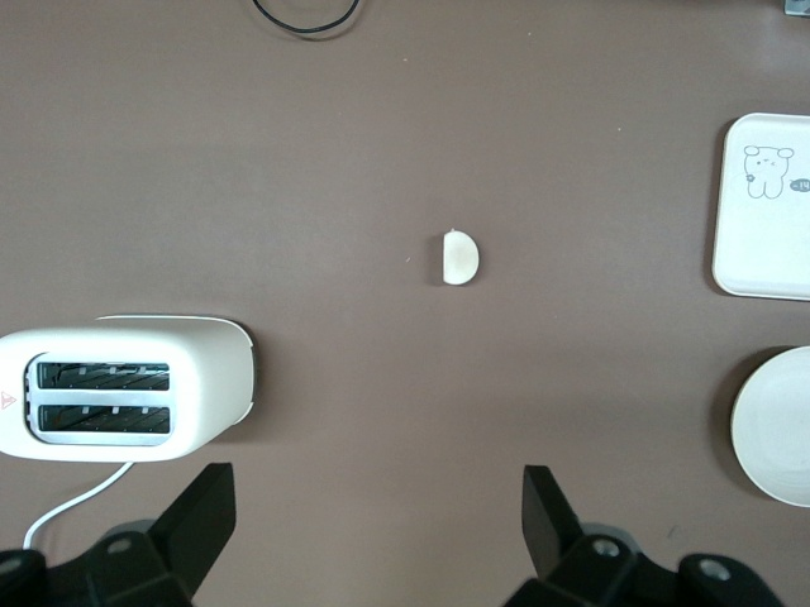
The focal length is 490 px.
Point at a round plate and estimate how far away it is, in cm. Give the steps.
Pixel: (772, 407)
Opposite edges: (770, 361), (770, 495)
Span in the image = 495 - 361 = 134 px
Actual span ≈ 16.8 cm
Depth = focal length · actual span / span in the image = 490 · 16.8 / 134 = 61.4 cm
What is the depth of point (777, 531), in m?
0.618
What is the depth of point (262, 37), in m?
0.597
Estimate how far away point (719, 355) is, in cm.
61.0
